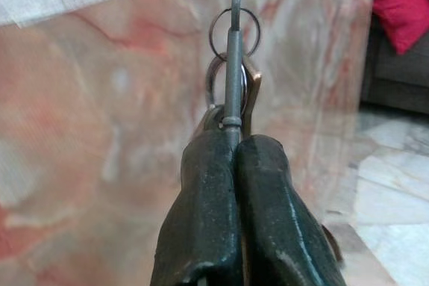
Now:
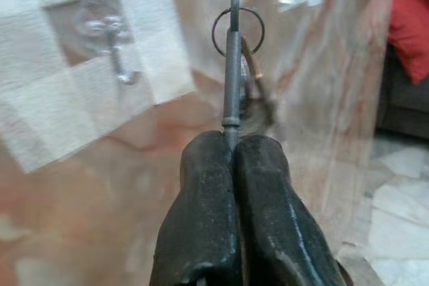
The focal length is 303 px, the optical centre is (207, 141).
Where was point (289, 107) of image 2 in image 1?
[274, 42]
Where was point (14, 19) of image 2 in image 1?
out of view
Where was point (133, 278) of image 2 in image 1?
[111, 188]
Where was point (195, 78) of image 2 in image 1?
out of view
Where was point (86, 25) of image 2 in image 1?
out of view
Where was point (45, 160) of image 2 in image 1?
[1, 19]
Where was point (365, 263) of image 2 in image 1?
[350, 229]
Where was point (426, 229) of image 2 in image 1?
[408, 196]
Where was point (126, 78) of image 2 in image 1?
out of view
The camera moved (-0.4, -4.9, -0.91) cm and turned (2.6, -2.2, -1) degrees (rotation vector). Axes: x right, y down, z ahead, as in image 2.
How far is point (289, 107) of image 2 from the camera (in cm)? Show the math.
Match in image 1: (274, 42)
Lens distortion: small
Without the rotation = (274, 42) rotated by (-2.6, 2.2, 1) degrees = (287, 57)
Parallax in y = 57 − 107 = -50 px
Pixels from centre = 57 − 141 = -84 px
Depth = (focal length × move down − pixels from centre × move ahead) ÷ parallax = (303 × (-4.9) − (-84) × (-0.91)) ÷ (-50) = (-1484.7 − 76.44) ÷ (-50) = -1561.14 ÷ (-50) = 31.2 cm
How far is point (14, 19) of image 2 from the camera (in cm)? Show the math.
Match in image 1: out of view, so can't triangulate
Depth ≈ 10.5 cm
